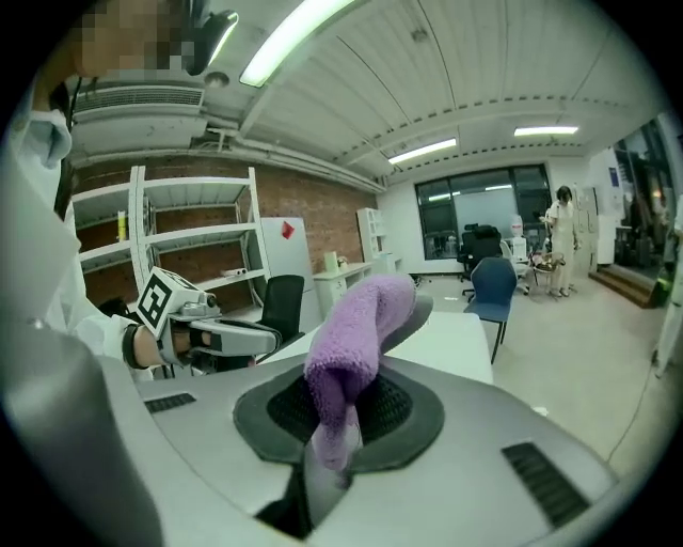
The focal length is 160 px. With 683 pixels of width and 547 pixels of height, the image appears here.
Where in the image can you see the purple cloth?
[358, 321]

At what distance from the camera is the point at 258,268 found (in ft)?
5.174

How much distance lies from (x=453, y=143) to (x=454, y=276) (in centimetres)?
308.8

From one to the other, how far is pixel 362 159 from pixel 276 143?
212.3 centimetres

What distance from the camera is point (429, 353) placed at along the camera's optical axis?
419 mm

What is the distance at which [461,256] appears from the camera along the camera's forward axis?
320.8 cm

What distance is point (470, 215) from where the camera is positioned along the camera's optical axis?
3.465 metres

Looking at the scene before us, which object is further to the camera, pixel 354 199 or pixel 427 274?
pixel 427 274

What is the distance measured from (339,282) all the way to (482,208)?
13.478 feet

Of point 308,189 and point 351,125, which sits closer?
point 351,125

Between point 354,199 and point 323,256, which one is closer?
point 323,256

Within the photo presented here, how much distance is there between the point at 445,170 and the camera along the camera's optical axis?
3355 mm

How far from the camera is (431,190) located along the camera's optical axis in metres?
3.965

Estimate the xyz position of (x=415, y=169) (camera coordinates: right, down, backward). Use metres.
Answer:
(1.985, -2.811, -3.799)

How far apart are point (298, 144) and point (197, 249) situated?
228.8 cm

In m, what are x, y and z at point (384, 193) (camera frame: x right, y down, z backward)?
(1.248, -2.351, -4.552)

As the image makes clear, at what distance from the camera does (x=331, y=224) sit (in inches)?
125.72

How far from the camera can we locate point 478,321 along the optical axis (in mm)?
488
